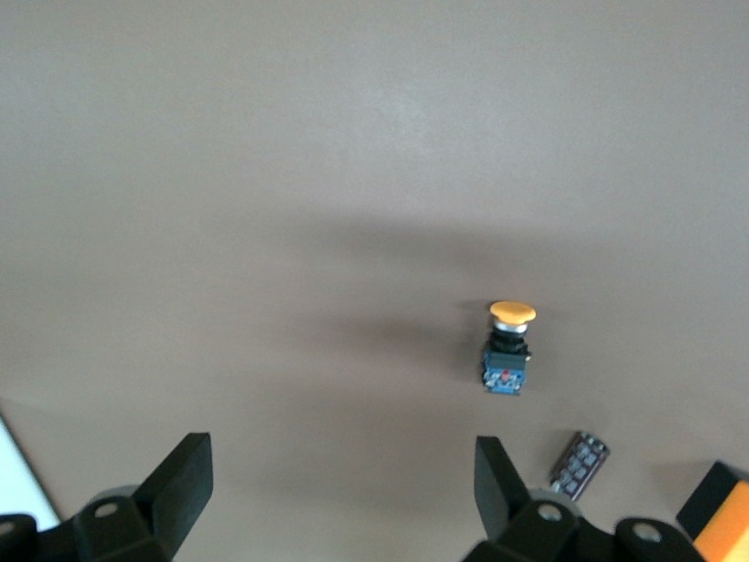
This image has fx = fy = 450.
1. Should the TCP slide left or right to align with the small black cylinder?
Right for the small black cylinder.
2. Which way is the orange box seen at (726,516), left or right of the gripper jaws?
For the orange box, it's right.
3. Using the camera on the wrist, should the hand be nudged up or down to point right at the orange box?
Move the hand down.
